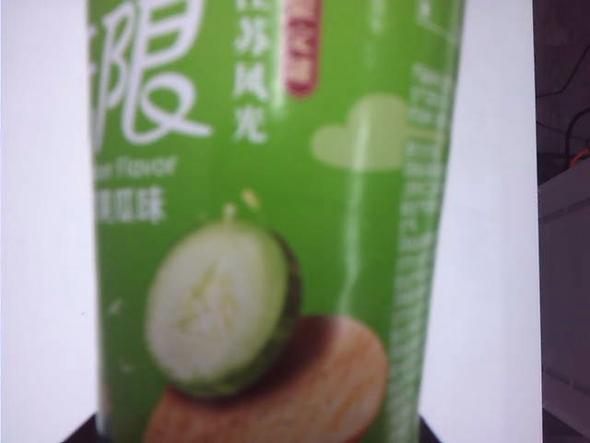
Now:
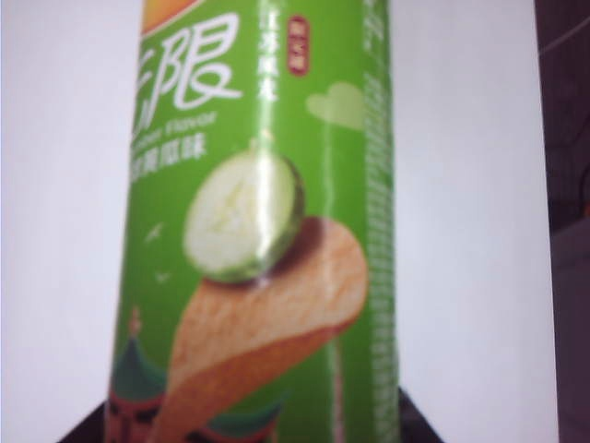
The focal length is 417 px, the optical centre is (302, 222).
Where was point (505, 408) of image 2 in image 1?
[486, 362]
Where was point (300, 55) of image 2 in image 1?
moved
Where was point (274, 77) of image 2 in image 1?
moved
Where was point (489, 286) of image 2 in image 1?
[472, 240]
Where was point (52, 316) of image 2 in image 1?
[12, 275]
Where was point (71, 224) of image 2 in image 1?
[29, 178]
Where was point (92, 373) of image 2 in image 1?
[58, 334]
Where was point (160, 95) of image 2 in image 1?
moved
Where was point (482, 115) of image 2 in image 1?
[470, 61]
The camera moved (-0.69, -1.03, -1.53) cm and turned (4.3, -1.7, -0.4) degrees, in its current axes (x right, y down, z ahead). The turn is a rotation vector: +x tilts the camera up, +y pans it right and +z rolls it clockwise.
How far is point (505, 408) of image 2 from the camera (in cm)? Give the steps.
In image 1: (486, 362)
Lens distortion: small
Without the rotation = (486, 362) rotated by (-4.3, 1.7, 0.4) degrees = (505, 401)
Disparity in y = 401 - 408 = -7 px, too small to triangulate
Estimated depth ≈ 27.2 cm
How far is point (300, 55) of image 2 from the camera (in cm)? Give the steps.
In image 1: it moved, so can't triangulate
Estimated depth ≈ 7.8 cm
